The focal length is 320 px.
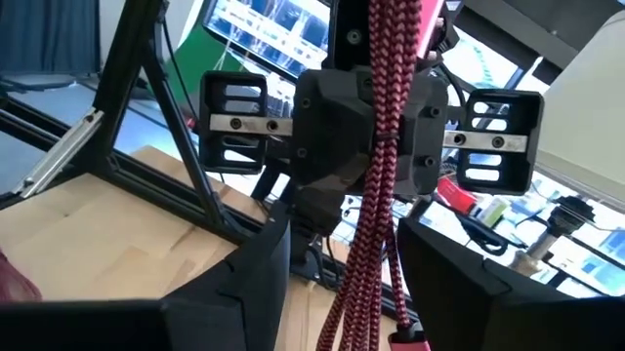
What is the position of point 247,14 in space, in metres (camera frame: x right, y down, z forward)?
(-0.703, -1.595, 3.098)

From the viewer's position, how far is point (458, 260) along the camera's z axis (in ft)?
0.238

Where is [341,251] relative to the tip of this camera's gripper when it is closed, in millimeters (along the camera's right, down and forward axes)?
(37, 143, 570)

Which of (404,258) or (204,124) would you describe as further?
(204,124)

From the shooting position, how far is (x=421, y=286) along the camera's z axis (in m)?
0.087

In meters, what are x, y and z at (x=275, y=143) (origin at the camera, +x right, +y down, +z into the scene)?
(-0.024, -0.018, 0.179)

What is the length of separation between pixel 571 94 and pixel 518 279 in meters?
0.442

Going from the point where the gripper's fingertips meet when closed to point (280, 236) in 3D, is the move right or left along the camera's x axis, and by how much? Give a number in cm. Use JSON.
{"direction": "left", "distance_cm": 2.1}

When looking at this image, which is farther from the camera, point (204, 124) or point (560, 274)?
point (560, 274)

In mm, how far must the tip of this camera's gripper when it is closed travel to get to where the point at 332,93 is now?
70

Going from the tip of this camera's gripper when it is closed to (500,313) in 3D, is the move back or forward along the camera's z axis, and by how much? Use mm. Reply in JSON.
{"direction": "back", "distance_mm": 53}

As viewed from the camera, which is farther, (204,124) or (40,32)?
(40,32)

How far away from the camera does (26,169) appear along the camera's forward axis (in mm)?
467

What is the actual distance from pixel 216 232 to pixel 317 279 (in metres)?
0.193

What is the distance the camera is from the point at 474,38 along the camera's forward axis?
2.941 metres

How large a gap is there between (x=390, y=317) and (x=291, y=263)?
21.8cm

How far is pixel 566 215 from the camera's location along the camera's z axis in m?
0.421

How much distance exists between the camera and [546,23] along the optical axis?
250.5 centimetres

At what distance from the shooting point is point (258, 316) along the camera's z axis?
6.9 cm

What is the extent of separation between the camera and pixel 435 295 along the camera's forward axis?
3.13 inches

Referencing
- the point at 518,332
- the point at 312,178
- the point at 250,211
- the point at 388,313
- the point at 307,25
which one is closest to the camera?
the point at 518,332

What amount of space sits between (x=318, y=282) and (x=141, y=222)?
0.306m

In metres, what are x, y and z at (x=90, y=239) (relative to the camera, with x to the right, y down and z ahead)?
(-0.294, 0.082, 0.403)

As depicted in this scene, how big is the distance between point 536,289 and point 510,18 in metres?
3.268

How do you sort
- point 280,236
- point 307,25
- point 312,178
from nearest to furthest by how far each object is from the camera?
point 280,236, point 312,178, point 307,25

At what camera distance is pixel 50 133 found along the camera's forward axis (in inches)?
20.74

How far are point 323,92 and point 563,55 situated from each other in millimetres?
3337
